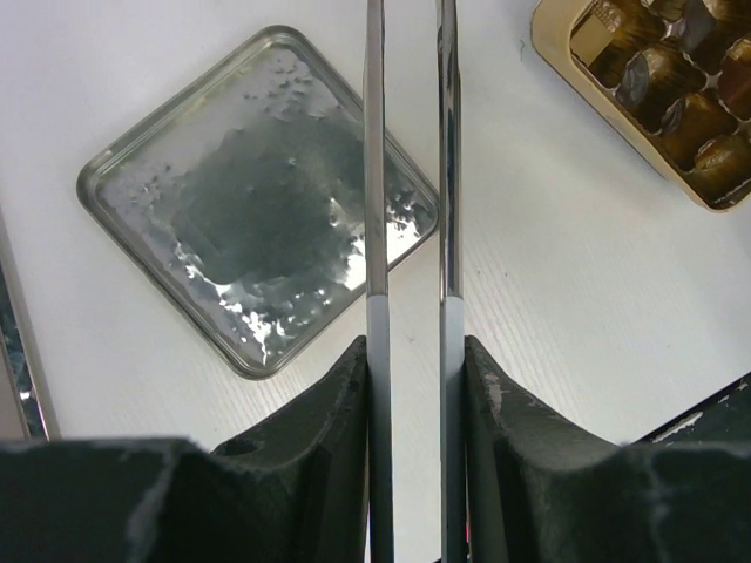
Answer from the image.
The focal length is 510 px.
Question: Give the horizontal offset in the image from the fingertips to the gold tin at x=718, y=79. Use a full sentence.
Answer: The lateral offset of the gold tin at x=718, y=79 from the gripper fingertips is 215 mm right.

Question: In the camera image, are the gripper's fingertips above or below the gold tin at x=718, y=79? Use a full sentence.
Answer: The gripper's fingertips appear below the gold tin at x=718, y=79 in the camera image.

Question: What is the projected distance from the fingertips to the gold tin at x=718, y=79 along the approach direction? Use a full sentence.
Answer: The approach depth from the fingertips to the gold tin at x=718, y=79 is about 261 mm.

